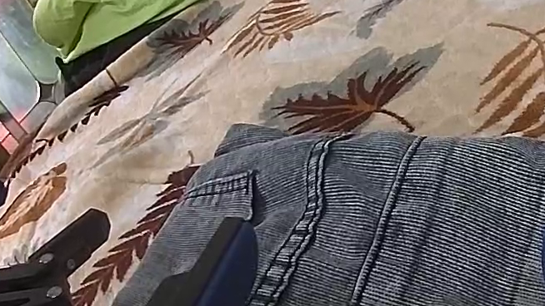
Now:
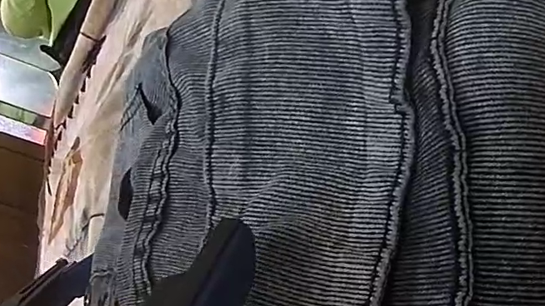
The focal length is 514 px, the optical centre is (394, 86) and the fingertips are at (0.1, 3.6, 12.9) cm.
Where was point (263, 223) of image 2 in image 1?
out of view
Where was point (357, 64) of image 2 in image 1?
[524, 241]
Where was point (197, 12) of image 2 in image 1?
[377, 142]
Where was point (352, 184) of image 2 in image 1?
out of view
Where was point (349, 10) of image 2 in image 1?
[539, 200]
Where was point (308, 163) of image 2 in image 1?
[461, 302]
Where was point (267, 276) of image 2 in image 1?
out of view
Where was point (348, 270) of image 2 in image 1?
out of view
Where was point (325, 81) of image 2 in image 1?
[493, 244]
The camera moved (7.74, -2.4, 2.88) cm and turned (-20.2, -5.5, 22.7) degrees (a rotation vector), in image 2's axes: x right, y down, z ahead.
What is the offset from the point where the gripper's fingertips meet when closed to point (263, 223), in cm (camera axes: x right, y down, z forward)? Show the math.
In image 1: out of view, so can't triangulate
Depth ≈ 13.5 cm
Right of the camera ≈ -3.6 cm
Down from the camera ≈ 3.8 cm
From the fingertips = (right, down, depth) − fingertips = (-3.6, 3.8, 13.5) − (0.1, 3.6, 12.9) = (-3.7, 0.2, 0.6) cm
Between the fingers? maybe
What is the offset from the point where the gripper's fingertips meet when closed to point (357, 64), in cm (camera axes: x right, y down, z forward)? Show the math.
In image 1: (524, 241)
Lens distortion: large, but it has little effect on this depth
Without the rotation = (524, 241) rotated by (20.2, 5.5, -22.7) degrees = (588, -10)
Disparity in x = 588 − 357 = 231 px
Pixels from centre = 588 − 394 = 194 px
Depth = (focal length × move right − pixels from centre × move ahead) / disparity = (514 × 7.74 − 194 × 2.88) / 231 = (3978.36 − 558.72) / 231 = 3419.64 / 231 = 14.8 cm
Right of the camera = (x − centre x) × depth / focal length = (357 − 394) × 14.8 / 514 = -1.1 cm
Down from the camera = (y − centre y) × depth / focal length = (64 − 86) × 14.8 / 514 = -0.6 cm
From the fingertips = (right, down, depth) − fingertips = (-1.1, -0.6, 14.8) − (0.1, 3.6, 12.9) = (-1.2, -4.2, 1.9) cm
Between the fingers? no
